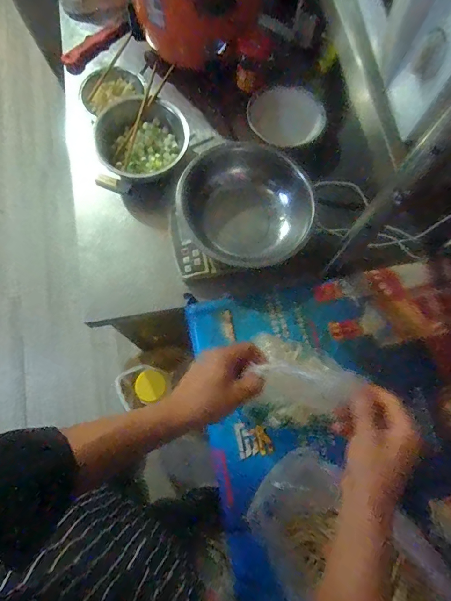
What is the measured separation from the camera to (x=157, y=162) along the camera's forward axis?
0.74m

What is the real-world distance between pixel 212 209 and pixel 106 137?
26.8 cm

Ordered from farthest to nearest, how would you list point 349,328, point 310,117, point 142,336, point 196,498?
point 310,117, point 142,336, point 349,328, point 196,498

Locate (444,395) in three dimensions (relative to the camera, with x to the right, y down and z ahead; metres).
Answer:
(0.348, 0.151, 0.579)

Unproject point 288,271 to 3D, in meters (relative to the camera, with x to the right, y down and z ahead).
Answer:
(0.112, -0.052, 0.646)

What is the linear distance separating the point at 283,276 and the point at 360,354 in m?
0.18

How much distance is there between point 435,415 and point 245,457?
307 millimetres

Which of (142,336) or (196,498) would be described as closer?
(196,498)

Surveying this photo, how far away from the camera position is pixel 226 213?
67.0 cm

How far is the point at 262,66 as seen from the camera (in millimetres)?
772

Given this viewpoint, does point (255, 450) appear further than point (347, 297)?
No

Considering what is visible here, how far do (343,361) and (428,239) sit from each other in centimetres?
28.2

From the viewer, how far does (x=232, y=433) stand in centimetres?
56.8

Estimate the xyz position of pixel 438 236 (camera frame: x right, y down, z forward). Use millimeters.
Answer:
(383, -115, 653)

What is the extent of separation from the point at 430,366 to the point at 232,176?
468 mm

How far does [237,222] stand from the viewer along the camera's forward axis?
67.6cm

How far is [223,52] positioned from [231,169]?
30.5 cm

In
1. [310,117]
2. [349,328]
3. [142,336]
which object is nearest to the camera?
[349,328]

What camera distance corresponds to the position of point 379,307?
2.082ft

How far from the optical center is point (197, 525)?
0.53 metres

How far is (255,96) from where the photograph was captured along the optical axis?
788 millimetres

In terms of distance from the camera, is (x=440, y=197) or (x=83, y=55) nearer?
(x=440, y=197)

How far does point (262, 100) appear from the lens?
2.585ft
